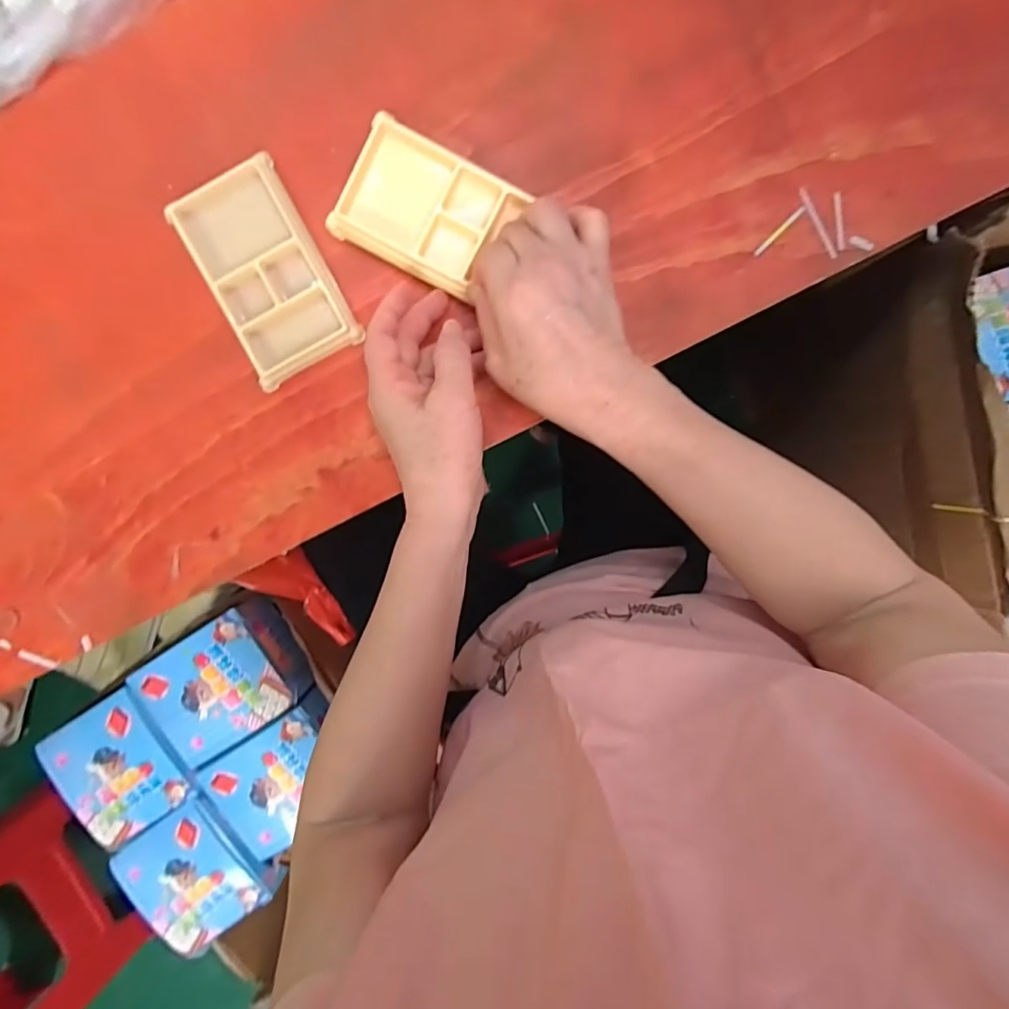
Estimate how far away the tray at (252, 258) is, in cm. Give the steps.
Opposite edges: (214, 180), (317, 362)
Physical span ~ 14.2 cm
Apparent span = sqrt((317 - 214)**2 + (362 - 180)**2) = 209 px
Focal length ~ 560 px
Depth = focal length * physical span / apparent span = 560 * 14.2 / 209 = 38.0 cm
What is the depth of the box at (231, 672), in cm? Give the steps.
Opposite edges: (154, 726), (293, 633)
Physical span ~ 21.3 cm
Apparent span = sqrt((293 - 154)**2 + (726 - 633)**2) = 167 px
Depth = focal length * physical span / apparent span = 560 * 21.3 / 167 = 71.4 cm
